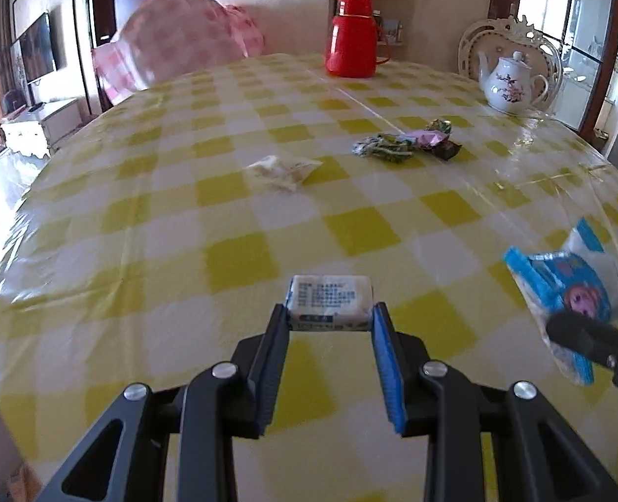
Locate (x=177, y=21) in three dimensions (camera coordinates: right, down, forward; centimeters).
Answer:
(-57.2, -93.4, 90.2)

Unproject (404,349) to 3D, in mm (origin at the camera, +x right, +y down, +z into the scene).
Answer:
(30, 32, 90)

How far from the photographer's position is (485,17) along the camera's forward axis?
3.238 ft

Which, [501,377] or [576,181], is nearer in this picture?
[501,377]

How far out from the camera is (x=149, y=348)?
0.611ft

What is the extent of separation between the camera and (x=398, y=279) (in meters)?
0.237

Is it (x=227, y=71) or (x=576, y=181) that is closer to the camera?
(x=576, y=181)

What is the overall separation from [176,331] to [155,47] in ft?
3.990

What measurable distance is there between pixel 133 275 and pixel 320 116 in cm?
38.9

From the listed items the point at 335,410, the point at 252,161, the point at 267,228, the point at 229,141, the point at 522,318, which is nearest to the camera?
the point at 335,410

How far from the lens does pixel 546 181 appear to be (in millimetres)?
367

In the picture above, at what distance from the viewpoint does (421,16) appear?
112.2 centimetres

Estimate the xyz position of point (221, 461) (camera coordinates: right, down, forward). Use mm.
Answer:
(-19, 44, 51)

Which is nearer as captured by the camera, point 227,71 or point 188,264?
point 188,264

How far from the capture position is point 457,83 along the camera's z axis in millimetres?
757

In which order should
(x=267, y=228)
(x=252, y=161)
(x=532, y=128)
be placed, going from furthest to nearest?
(x=532, y=128), (x=252, y=161), (x=267, y=228)

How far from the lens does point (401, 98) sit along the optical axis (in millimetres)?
578

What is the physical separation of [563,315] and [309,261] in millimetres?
189

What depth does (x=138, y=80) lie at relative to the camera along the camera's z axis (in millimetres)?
911

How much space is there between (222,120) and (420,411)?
0.510 meters

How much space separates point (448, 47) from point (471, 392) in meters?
1.694

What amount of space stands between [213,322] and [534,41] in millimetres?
1656

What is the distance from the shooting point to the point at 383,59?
91.0cm
